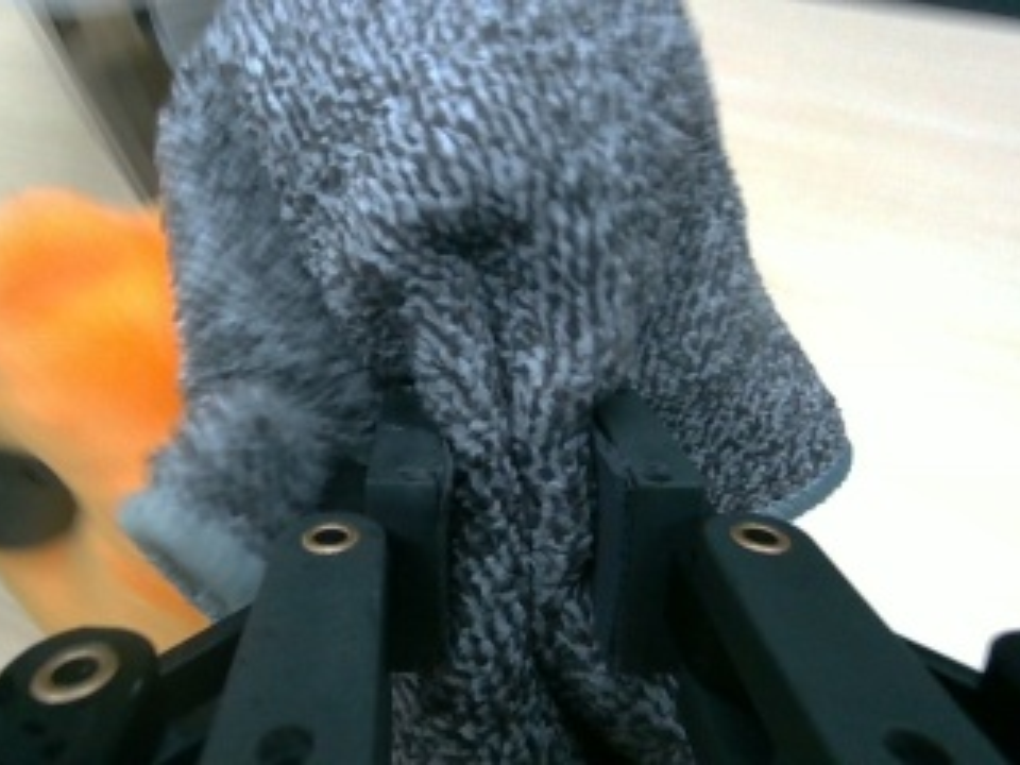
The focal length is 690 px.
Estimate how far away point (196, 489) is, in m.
0.086
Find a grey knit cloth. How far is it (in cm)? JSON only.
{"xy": [454, 205], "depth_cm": 7.6}
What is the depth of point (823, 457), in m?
0.113
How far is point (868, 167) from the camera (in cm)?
32.0
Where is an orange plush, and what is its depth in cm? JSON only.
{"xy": [58, 361], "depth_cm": 10.7}
